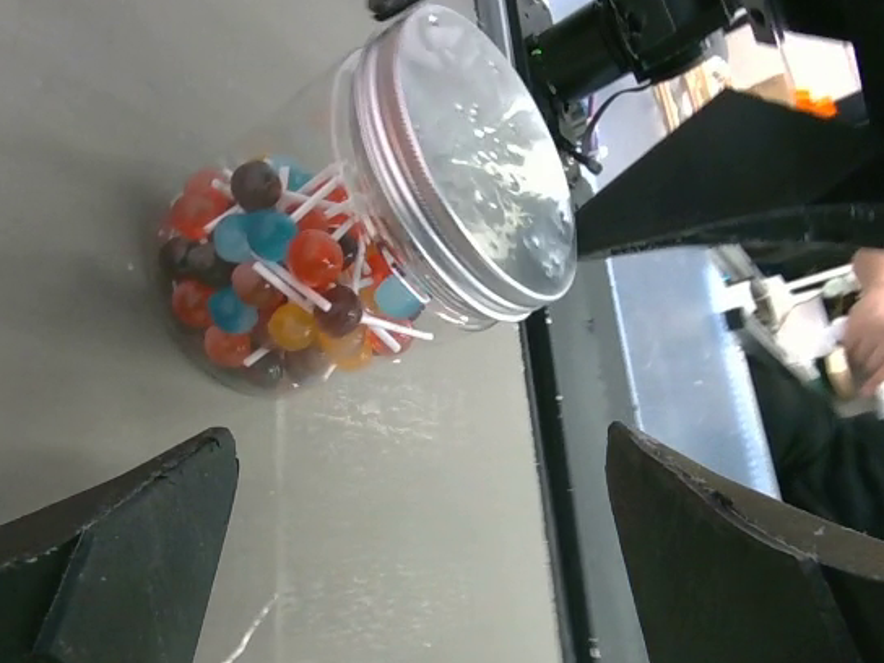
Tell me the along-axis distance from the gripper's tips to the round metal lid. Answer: 0.051 m
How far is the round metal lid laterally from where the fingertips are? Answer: Right by 0.013 m
